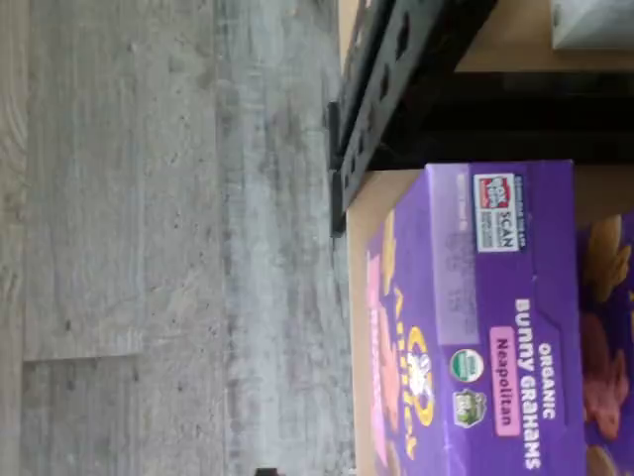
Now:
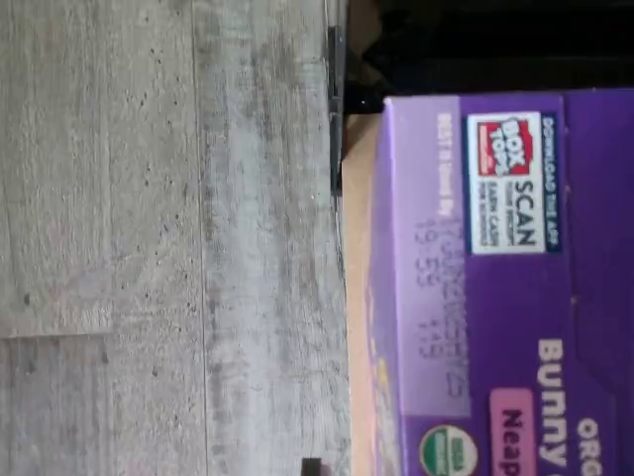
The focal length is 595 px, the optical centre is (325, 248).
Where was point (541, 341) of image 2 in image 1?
[517, 300]
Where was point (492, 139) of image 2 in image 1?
[488, 188]
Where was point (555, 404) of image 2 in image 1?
[526, 335]
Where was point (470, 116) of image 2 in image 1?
[475, 175]
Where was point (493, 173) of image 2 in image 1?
[489, 206]
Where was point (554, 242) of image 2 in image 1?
[523, 245]
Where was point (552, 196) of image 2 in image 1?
[521, 220]
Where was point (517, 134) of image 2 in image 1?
[501, 185]
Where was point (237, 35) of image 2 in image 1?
[252, 106]
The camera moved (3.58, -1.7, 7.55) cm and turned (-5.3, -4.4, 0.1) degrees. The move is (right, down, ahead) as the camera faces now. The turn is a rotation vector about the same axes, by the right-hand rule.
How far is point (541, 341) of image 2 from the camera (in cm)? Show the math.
Match in image 1: (517, 300)
Lens distortion: small
Without the rotation = (517, 300) rotated by (5.3, 4.4, -0.1) degrees = (568, 245)
Shift in y = 245 - 341 = -96 px
Pixels from centre = 245 - 248 = -3 px
Depth = (focal length * move down - pixels from centre * move ahead) / shift = (595 * (-1.7) - (-3) * 7.55) / (-96) = (-1011.5 - (-22.65)) / (-96) = -988.85 / (-96) = 10.3 cm
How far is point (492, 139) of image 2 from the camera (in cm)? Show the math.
Match in image 1: (488, 188)
Lens distortion: small
Without the rotation = (488, 188) rotated by (5.3, 4.4, -0.1) degrees = (541, 129)
Shift in x = 541 - 492 = 49 px
Pixels from centre = 541 - 325 = 216 px
Depth = (focal length * move right - pixels from centre * move ahead) / shift = (595 * 3.58 - 216 * 7.55) / 49 = (2130.1 - 1630.8) / 49 = 499.3 / 49 = 10.2 cm
